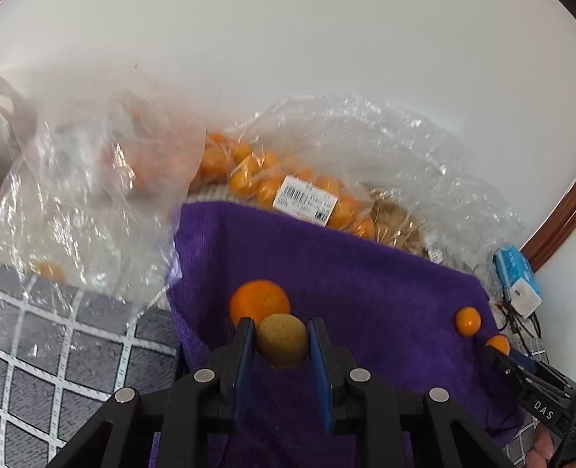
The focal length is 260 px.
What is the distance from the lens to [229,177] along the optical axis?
263mm

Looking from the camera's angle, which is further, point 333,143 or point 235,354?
point 333,143

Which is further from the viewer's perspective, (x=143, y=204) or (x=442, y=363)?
(x=442, y=363)

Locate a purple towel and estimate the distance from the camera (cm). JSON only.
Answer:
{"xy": [370, 286], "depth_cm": 23.8}

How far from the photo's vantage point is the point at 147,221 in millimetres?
169

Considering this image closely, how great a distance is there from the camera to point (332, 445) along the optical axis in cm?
12.5

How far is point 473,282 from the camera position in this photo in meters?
0.269

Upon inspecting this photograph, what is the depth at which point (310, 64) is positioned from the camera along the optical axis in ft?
0.871

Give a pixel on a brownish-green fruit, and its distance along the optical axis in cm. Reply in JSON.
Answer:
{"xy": [282, 340], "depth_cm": 10.5}

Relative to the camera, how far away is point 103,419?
4.5cm

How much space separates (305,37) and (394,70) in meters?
0.116

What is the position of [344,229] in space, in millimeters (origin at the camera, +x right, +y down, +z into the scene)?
(59, -5, 274)

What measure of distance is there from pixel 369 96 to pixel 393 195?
0.131 meters

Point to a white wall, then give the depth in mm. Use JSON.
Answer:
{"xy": [284, 38], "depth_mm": 243}

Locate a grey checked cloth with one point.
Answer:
[40, 346]

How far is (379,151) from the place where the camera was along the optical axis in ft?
0.965

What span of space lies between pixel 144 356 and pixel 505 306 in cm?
51.5

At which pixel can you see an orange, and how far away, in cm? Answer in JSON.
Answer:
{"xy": [259, 301], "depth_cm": 15.4}

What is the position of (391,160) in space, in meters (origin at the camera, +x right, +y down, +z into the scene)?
(0.128, -0.094, 0.301)

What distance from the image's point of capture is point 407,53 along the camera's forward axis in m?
0.247

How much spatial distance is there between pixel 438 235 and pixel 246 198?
23.6 cm

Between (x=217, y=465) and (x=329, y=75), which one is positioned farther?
(x=329, y=75)
